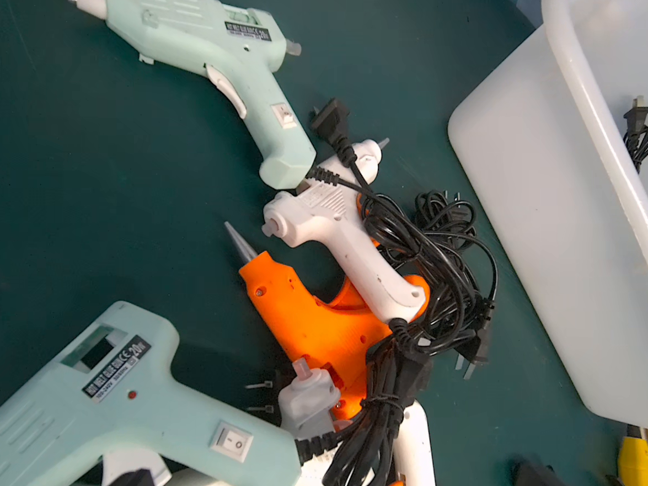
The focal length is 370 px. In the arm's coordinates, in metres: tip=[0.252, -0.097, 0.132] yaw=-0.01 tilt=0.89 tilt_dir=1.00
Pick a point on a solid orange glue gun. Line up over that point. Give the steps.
Solid orange glue gun: at (329, 334)
Spot straight below the gripper: (246, 433)
Gap right in the image ≈ 0.054 m
Gap up in the image ≈ 0.041 m
Image right, in the arm's axes = (cos(yaw), sin(yaw)) = (cos(-0.01), sin(-0.01)) = (1.000, -0.010)
Image up, in the arm's axes = (-sin(yaw), cos(yaw)) = (0.010, 1.000)
Move = gap right × image right + gap up × image up = 0.054 × (1.000, -0.010) + 0.041 × (0.010, 1.000) = (0.054, 0.040) m
Target = tip + move = (0.252, -0.097) + (0.054, 0.040) = (0.306, -0.057) m
Distance to move = √(0.054² + 0.040²) = 0.067 m
Lined up already (within 0.02 m)? 0.067 ≥ 0.02, so no
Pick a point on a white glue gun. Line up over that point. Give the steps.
White glue gun: at (318, 214)
Spot straight below the gripper: (246, 433)
Gap right in the image ≈ 0.043 m
Gap up in the image ≈ 0.103 m
Image right, in the arm's axes = (cos(yaw), sin(yaw)) = (cos(-0.01), sin(-0.01)) = (1.000, -0.010)
Image up, in the arm's axes = (-sin(yaw), cos(yaw)) = (0.010, 1.000)
Move = gap right × image right + gap up × image up = 0.043 × (1.000, -0.010) + 0.103 × (0.010, 1.000) = (0.044, 0.103) m
Target = tip + move = (0.252, -0.097) + (0.044, 0.103) = (0.296, 0.006) m
Distance to move = √(0.044² + 0.103²) = 0.112 m
Lined up already (within 0.02 m)? 0.112 ≥ 0.02, so no
